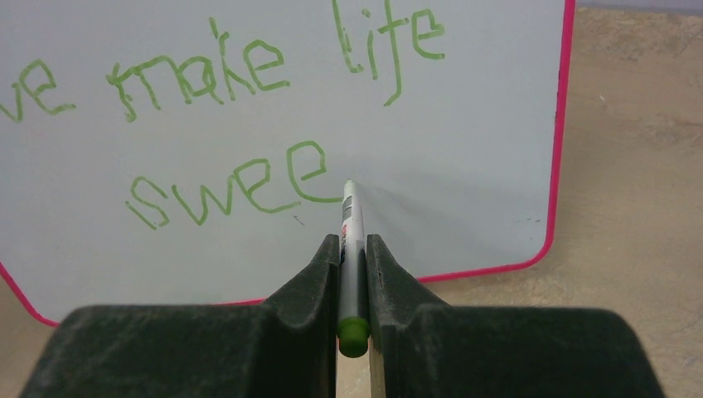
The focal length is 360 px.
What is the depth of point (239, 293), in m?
0.281
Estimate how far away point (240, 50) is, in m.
0.206
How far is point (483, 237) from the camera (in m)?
0.260
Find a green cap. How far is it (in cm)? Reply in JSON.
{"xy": [352, 327], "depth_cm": 9.5}
